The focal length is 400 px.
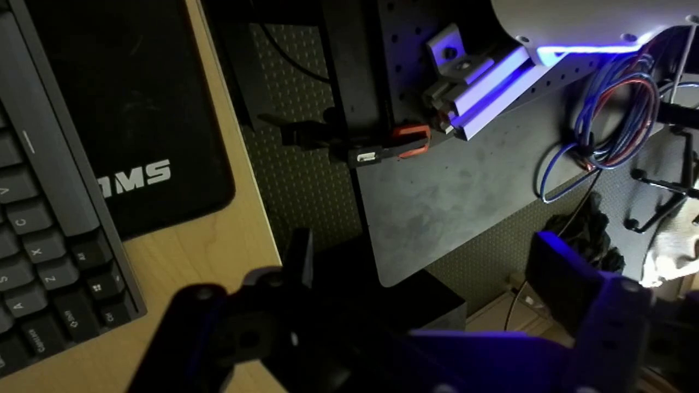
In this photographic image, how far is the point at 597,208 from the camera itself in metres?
2.227

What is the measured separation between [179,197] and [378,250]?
226 mm

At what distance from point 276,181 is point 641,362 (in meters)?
1.136

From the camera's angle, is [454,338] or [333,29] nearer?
[454,338]

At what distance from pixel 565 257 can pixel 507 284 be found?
7.168ft

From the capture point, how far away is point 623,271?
108.87 inches

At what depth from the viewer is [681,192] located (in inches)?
97.69

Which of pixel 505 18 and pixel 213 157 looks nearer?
pixel 213 157

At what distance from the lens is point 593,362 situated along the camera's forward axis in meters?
0.077

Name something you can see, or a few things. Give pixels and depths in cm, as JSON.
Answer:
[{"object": "near-black Ctrl key", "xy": [112, 314], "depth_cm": 25.7}, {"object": "space bar", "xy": [46, 130], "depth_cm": 21.0}]

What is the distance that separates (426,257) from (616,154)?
1.144 ft

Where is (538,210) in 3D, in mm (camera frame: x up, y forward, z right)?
(-64, 2023, 953)

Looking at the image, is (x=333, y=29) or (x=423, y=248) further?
(x=423, y=248)

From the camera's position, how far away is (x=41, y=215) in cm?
21.8

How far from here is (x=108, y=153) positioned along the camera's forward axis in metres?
0.248

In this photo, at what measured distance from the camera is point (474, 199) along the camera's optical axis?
49.0 cm

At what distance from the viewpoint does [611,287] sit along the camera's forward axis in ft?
0.380

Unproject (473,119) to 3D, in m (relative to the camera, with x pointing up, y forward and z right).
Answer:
(0.070, 0.357, 0.111)
